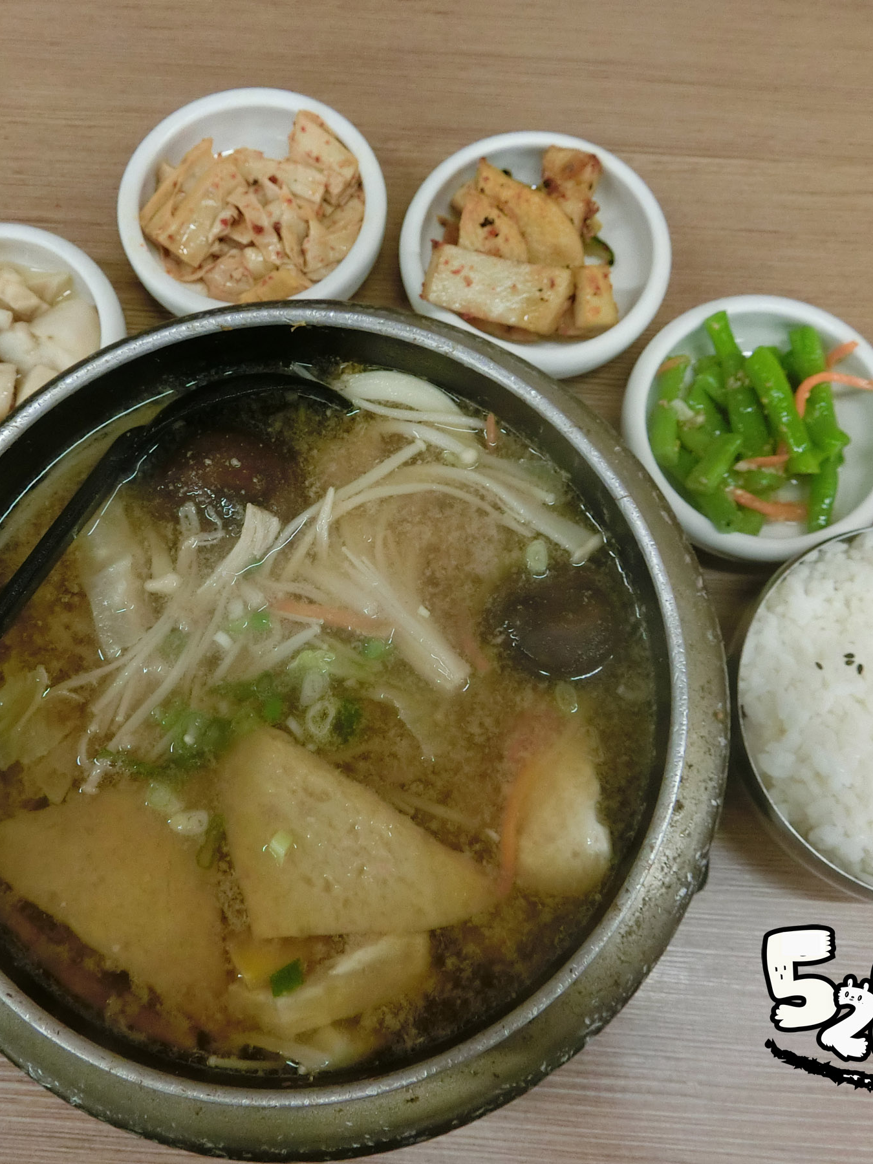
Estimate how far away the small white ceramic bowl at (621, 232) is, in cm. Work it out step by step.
Opposite edges: (398, 255), (672, 253)
True size ≈ 9.9 cm
Size in pixels = √((672 - 398)² + (255 - 253)²) = 274 px
Focal length ≈ 1120 px
Depth = focal length · true size / size in pixels = 1120 · 9.9 / 274 = 40.5 cm
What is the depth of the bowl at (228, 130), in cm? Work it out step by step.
Opposite edges: (117, 200), (387, 200)
True size ≈ 9.8 cm
Size in pixels = 387 - 117 = 270 px
Depth = focal length · true size / size in pixels = 1120 · 9.8 / 270 = 40.7 cm
